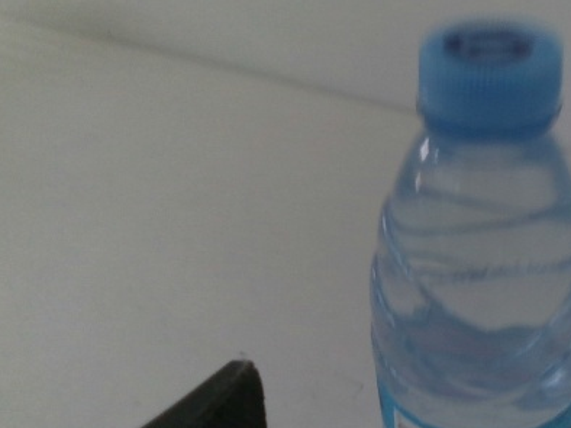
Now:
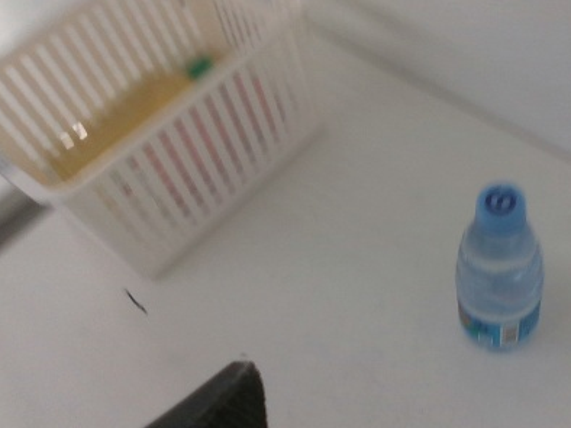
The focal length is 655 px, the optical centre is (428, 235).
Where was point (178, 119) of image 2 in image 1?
out of view
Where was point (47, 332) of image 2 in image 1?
out of view
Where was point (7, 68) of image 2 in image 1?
out of view
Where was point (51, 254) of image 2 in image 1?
out of view
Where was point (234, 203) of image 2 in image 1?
out of view
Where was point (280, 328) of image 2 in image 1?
out of view
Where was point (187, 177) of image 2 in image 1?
out of view
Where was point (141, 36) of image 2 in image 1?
out of view
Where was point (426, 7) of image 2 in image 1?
out of view
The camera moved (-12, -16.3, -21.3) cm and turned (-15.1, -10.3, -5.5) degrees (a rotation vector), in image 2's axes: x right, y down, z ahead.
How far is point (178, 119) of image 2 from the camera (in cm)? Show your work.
Match in image 1: out of view, so can't triangulate
Depth by eye ≈ 49.4 cm
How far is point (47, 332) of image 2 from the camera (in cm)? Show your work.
Match in image 1: out of view, so can't triangulate
Depth by eye ≈ 55.6 cm
